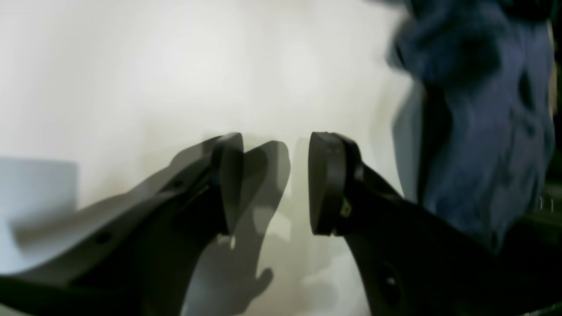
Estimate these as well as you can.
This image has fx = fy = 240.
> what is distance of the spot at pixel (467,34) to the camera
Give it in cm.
17.7
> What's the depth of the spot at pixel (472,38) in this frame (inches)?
7.0
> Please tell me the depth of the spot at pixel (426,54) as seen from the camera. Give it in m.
0.180
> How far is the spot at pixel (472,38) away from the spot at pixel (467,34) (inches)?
0.2
